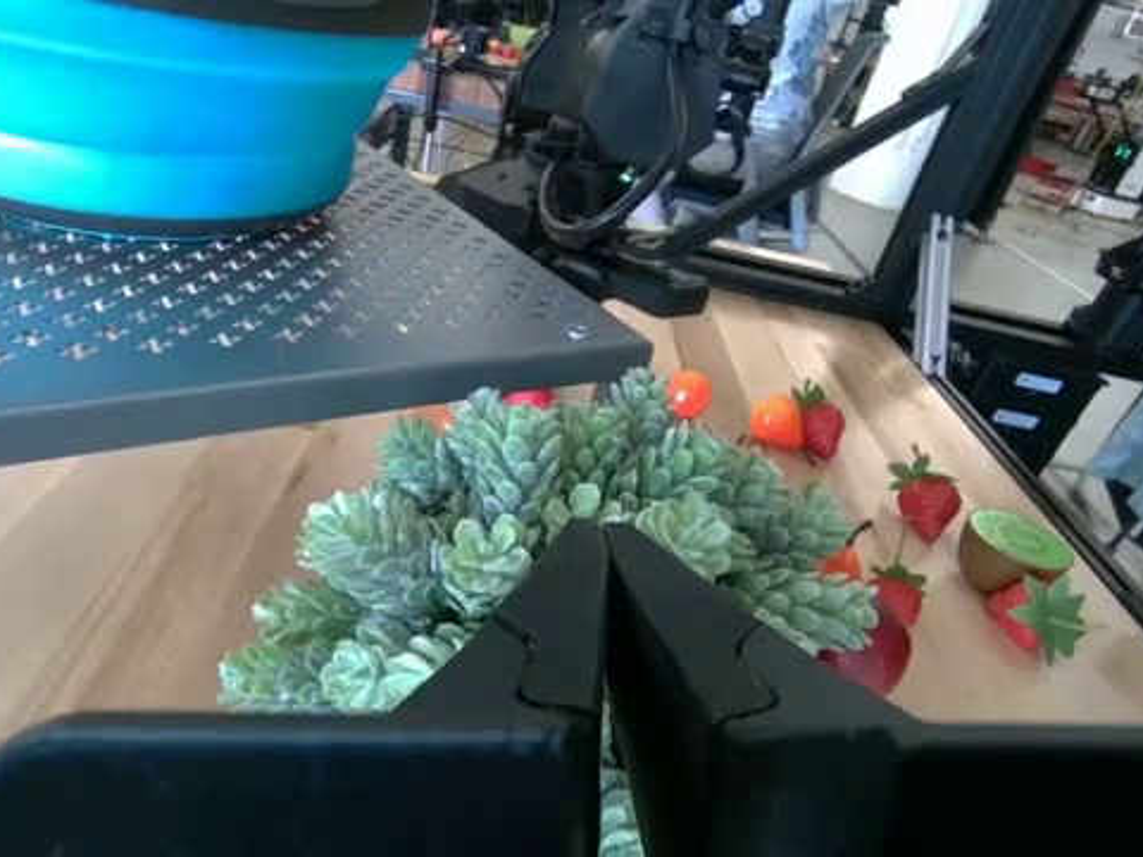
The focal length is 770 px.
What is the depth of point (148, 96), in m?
0.20
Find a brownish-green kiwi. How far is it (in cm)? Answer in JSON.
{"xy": [1010, 548], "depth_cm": 41.1}
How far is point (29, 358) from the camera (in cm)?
17.5
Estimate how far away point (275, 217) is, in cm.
25.5
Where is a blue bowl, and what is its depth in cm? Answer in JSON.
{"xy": [132, 120], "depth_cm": 20.4}
